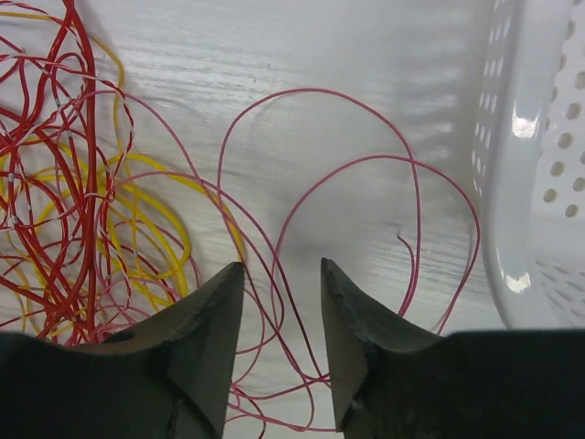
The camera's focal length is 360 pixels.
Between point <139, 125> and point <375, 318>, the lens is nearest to point <375, 318>.
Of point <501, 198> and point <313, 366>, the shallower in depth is point <501, 198>.
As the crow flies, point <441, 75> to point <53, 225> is 0.202 meters.
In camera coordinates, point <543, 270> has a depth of 0.174 meters.
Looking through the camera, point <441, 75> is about 0.154 meters away.
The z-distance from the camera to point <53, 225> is 0.187 meters.
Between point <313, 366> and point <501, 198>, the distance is 0.153 meters.
